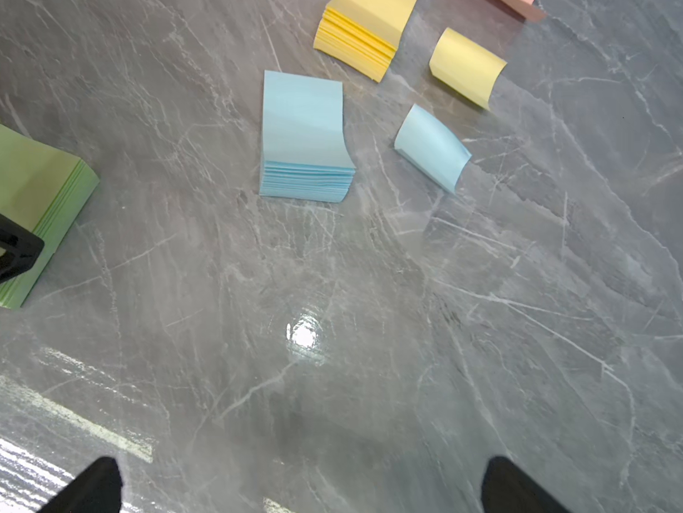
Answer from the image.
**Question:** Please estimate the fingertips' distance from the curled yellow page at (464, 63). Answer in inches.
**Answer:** 11.3

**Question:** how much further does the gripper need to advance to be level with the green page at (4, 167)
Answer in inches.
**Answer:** 5.1

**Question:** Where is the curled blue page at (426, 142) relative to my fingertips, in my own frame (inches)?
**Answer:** right: 3.2, up: 1.7, forward: 7.8

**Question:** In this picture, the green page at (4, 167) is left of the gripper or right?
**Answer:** left

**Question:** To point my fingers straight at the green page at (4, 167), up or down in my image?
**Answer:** up

